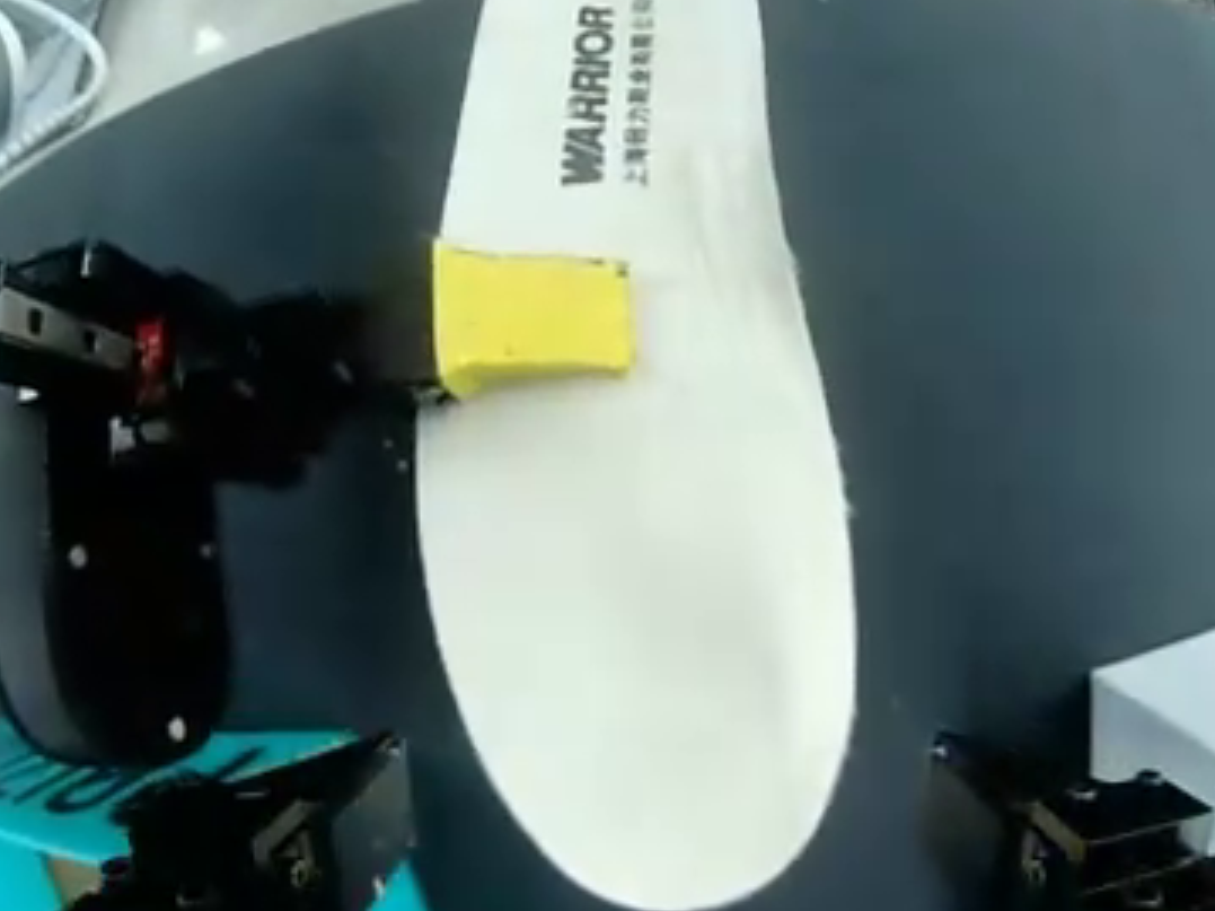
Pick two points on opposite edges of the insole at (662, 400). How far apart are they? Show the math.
Actual size ≈ 8.0 cm
Edge pixels: (420, 435), (822, 377)
Size in the image = sqrt((822 - 420)^2 + (435 - 377)^2) = 406 px
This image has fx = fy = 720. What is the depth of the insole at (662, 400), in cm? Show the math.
Depth = focal length * actual size / size in the image = 720 * 8.0 / 406 = 14.2 cm
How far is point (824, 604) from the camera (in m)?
0.137
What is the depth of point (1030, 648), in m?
0.318
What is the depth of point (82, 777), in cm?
27.5
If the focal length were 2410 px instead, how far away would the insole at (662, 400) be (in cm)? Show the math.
Depth = focal length * actual size / size in the image = 2410 * 8.0 / 406 = 47.5 cm
